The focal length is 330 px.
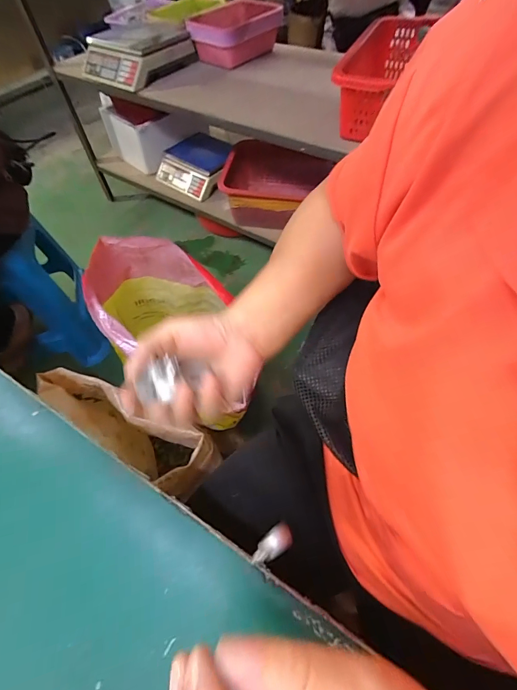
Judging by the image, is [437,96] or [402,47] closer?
[437,96]

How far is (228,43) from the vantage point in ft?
3.09

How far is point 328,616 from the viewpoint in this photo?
0.24 metres

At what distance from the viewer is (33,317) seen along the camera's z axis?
96.2 cm

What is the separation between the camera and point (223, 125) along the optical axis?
35.98 inches

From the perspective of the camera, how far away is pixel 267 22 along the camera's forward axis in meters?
0.95

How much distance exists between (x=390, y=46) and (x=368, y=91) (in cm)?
34.4

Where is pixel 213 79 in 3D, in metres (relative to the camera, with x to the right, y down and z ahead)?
(-0.142, -0.839, 0.981)

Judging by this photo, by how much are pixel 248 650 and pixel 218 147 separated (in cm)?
151.4

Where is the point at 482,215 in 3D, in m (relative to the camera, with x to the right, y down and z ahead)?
(0.097, -0.056, 0.143)

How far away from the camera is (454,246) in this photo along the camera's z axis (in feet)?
0.51

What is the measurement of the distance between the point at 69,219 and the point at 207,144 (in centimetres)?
78.7

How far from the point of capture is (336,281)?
327mm

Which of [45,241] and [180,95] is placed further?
[45,241]

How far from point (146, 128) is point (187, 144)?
0.17m

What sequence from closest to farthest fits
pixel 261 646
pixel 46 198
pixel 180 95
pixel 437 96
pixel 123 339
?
1. pixel 261 646
2. pixel 437 96
3. pixel 123 339
4. pixel 180 95
5. pixel 46 198

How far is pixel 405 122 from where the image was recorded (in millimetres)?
173

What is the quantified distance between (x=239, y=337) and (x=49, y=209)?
1.73m

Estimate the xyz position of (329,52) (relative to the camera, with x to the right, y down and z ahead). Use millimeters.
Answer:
(238, -982, 1050)

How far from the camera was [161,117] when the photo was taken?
123.0 centimetres

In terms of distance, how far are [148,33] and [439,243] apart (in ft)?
4.34

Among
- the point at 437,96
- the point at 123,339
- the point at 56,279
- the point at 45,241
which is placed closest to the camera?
the point at 437,96
